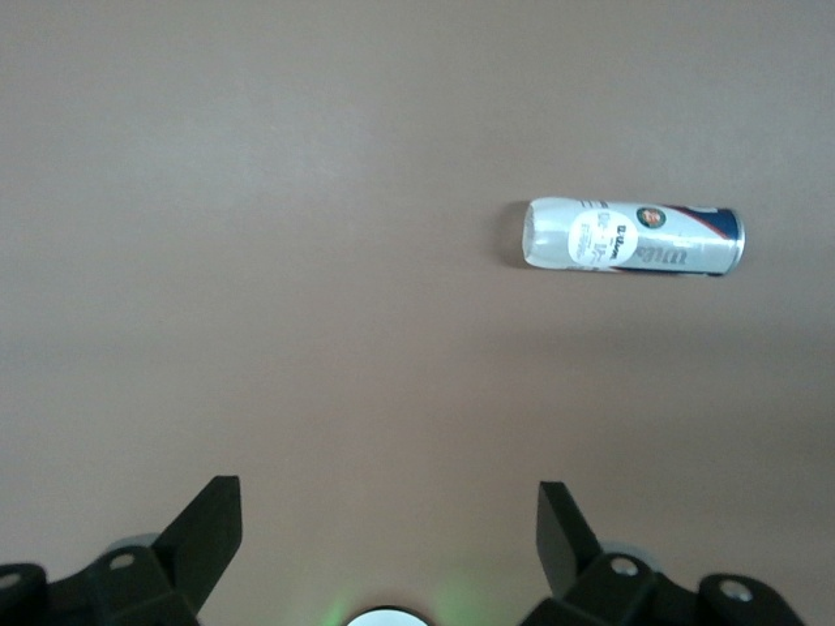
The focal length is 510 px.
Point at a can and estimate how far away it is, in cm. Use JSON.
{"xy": [595, 235], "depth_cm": 50.6}
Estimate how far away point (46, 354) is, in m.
0.63
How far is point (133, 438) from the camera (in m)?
0.65
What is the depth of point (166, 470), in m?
0.66
